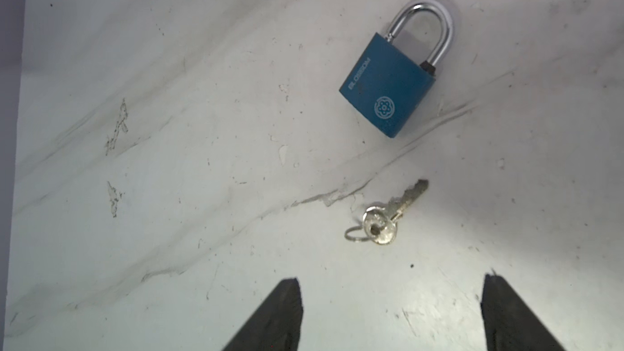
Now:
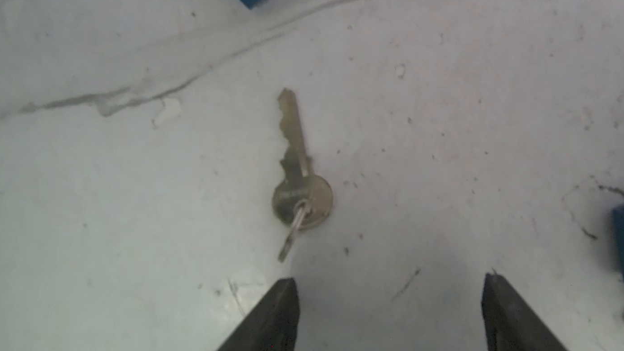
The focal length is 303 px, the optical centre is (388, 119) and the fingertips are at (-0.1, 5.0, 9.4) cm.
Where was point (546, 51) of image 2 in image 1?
out of view
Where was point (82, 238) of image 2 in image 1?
[325, 275]
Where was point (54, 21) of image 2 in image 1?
[300, 156]
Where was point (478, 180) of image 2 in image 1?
[581, 248]
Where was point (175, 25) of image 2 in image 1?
[355, 150]
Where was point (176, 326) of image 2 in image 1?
[376, 334]
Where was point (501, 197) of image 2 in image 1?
[606, 263]
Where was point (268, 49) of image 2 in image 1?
[408, 158]
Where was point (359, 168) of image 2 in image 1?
[478, 237]
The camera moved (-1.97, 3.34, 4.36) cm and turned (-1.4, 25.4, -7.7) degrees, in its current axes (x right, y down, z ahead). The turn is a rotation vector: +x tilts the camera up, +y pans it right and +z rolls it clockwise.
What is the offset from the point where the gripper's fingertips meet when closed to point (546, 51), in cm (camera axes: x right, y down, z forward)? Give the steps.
Match in image 1: out of view, so can't triangulate
Estimated depth: about 10.8 cm
Right of the camera: about 5.6 cm
Down from the camera: about -2.2 cm
Offset = (right, down, depth) - fingertips = (5.6, -2.2, 10.8) - (-0.1, 5.0, 9.4) = (5.7, -7.2, 1.4) cm
Between the fingers? no
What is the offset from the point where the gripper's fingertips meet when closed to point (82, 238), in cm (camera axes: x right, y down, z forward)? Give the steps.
Match in image 1: (325, 275)
Lens distortion: small
Without the rotation = (325, 275) rotated by (1.4, -25.4, 7.7) degrees = (133, 280)
Parallax in x = 133 - 82 = 51 px
Pixels from centre = 133 - 388 = -255 px
Depth = (focal length * move right - pixels from centre * move ahead) / parallax = (303 * (-1.97) - (-255) * 4.36) / 51 = (-596.91 - (-1111.8)) / 51 = 514.89 / 51 = 10.1 cm
Right of the camera: about -10.2 cm
Down from the camera: about 3.7 cm
Offset = (right, down, depth) - fingertips = (-10.2, 3.7, 10.1) - (-0.1, 5.0, 9.4) = (-10.1, -1.3, 0.7) cm
Between the fingers? no
